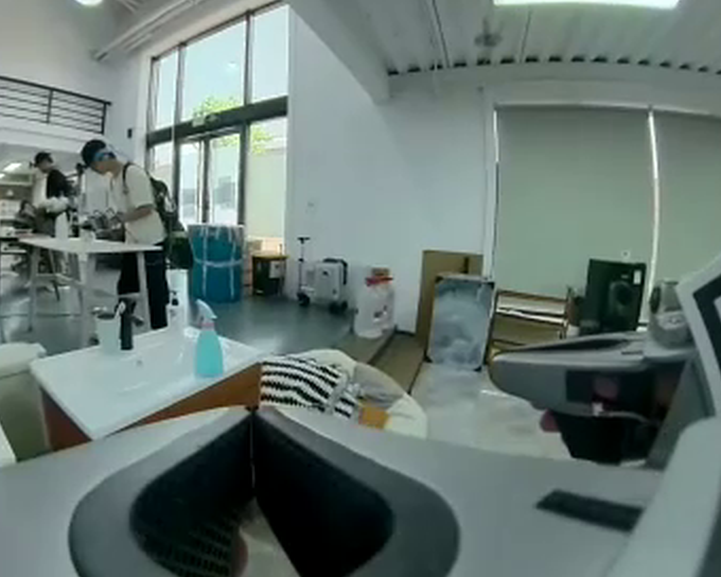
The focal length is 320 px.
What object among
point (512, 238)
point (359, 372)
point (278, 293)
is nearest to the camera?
point (359, 372)

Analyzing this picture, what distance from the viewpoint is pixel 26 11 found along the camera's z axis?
2256 mm

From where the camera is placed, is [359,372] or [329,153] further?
[329,153]

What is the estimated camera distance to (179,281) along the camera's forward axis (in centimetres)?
402.2

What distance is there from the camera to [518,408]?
2420 millimetres

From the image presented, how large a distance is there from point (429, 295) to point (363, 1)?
8.986 feet

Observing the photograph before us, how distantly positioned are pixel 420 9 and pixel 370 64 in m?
0.674

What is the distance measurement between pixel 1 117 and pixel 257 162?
458.0cm

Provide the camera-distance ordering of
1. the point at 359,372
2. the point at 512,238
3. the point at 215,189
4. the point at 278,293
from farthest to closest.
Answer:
the point at 215,189 → the point at 278,293 → the point at 512,238 → the point at 359,372

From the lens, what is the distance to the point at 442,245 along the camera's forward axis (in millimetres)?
3446

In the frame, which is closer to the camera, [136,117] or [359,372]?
[359,372]

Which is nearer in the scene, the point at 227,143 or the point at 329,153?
the point at 329,153

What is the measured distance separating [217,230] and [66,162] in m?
4.752

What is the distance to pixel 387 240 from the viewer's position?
3.597m

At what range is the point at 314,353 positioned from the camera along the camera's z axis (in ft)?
5.659

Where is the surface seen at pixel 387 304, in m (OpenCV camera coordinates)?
(0.244, 0.145, 3.060)

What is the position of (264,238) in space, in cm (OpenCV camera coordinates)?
(-132.8, -70.0, 434.2)

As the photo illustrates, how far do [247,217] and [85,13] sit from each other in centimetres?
554.9

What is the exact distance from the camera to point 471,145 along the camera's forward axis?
10.494 ft

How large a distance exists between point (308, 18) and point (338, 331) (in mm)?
2520

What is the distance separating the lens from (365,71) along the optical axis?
101.84 inches

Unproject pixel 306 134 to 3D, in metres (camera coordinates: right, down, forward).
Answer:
(-0.574, -1.872, 3.631)

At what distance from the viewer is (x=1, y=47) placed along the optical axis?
215.3 centimetres
